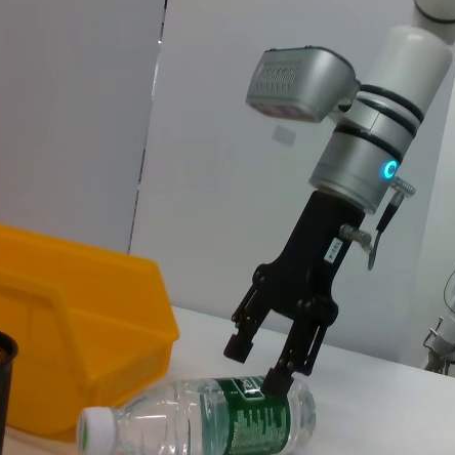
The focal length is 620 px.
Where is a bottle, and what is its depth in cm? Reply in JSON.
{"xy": [221, 416], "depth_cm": 44.7}
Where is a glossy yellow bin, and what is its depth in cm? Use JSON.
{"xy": [85, 311], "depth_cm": 58.1}
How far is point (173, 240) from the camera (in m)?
0.885
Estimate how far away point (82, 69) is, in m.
0.713
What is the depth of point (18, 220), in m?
0.660
